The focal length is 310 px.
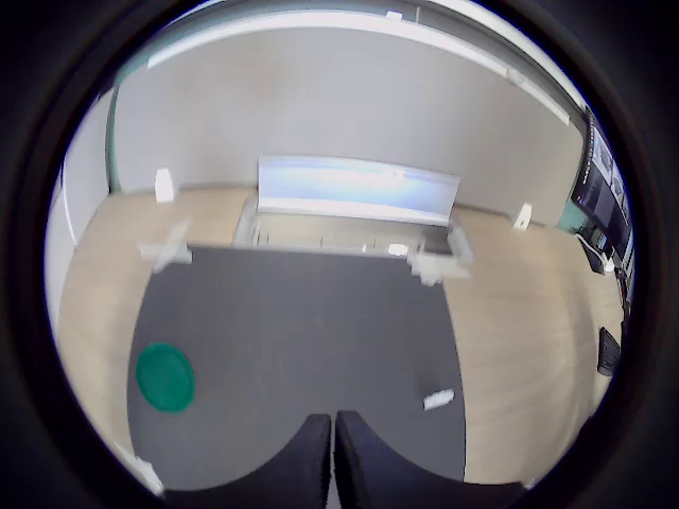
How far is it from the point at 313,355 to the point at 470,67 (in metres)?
0.433

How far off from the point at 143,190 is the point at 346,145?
39.9cm

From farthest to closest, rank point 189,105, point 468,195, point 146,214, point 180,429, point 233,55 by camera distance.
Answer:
point 468,195 → point 146,214 → point 189,105 → point 233,55 → point 180,429

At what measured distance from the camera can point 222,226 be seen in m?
0.398

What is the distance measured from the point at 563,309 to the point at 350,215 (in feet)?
1.445

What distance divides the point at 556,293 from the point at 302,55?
22.47 inches

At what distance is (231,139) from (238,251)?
172 mm

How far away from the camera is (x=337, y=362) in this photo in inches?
11.44

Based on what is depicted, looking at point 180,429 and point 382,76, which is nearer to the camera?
point 180,429

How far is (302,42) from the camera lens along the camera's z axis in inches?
10.34

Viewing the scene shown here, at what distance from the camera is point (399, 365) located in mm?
295

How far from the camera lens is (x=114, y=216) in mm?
386

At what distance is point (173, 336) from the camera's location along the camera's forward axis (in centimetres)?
27.4

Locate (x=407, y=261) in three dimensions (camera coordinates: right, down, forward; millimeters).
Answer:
(87, -2, 397)

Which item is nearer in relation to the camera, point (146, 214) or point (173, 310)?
point (173, 310)

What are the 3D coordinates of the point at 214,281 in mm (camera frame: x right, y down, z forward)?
(-154, 23, 334)

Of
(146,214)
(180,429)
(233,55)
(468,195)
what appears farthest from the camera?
(468,195)

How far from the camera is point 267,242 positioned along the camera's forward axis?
1.322 ft

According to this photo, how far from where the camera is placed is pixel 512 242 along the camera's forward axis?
46.9cm

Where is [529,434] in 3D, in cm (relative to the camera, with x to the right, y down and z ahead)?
(25.6, 23.5, 22.1)

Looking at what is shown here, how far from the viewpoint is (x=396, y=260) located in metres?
0.395

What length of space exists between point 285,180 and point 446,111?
264mm

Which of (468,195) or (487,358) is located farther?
(468,195)
